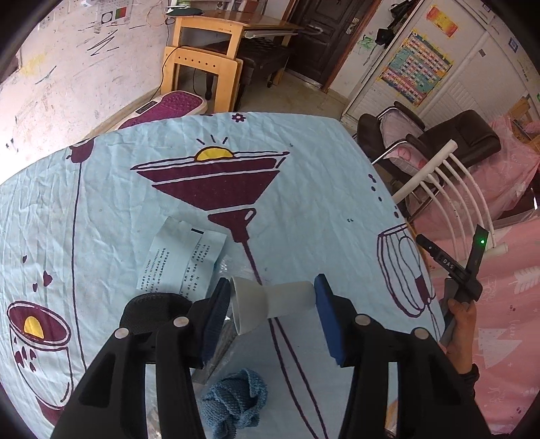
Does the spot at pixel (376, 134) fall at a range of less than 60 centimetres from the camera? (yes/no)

No.

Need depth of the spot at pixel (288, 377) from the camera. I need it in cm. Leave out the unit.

12.7

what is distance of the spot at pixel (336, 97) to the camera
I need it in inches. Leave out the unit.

83.4

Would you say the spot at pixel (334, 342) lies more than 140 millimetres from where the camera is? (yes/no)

No.

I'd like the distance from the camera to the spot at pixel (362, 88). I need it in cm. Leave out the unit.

149.6

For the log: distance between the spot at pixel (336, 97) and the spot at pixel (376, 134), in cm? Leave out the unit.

153.8

